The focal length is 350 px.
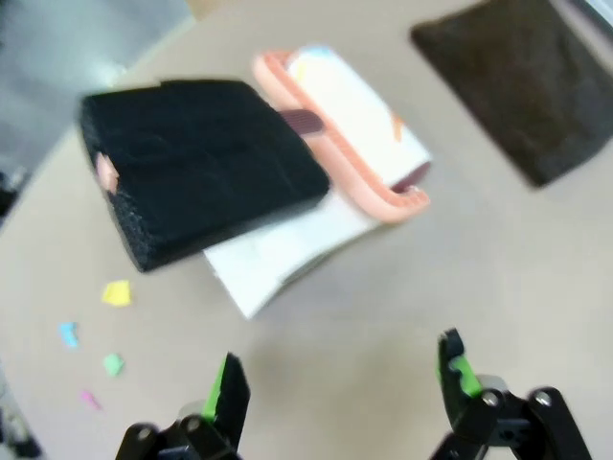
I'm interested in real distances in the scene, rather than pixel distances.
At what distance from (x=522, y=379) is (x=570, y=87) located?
0.236 m

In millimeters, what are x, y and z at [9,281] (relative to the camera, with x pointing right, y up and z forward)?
(-337, -52, 287)

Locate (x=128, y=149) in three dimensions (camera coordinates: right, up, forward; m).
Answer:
(-0.060, 0.029, 0.104)

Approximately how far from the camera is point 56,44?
0.885 m

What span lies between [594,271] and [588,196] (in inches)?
2.30

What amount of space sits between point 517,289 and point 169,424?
286mm

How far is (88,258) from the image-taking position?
0.269 meters

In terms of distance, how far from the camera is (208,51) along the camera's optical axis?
0.279 meters

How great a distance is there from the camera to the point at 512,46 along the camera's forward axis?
22.7 cm

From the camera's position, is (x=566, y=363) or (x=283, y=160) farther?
(x=566, y=363)

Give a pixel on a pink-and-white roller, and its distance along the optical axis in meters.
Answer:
(354, 145), 0.185 meters

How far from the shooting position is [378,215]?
177 millimetres

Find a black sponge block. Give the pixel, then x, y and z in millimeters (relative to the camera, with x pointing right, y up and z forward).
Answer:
(201, 163), at (-37, 25, 117)

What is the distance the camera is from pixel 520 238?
21.5cm

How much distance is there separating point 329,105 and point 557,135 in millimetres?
180

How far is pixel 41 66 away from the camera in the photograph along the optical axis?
2.960 feet

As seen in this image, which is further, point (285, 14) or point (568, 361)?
point (285, 14)

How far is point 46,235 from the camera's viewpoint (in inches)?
11.12
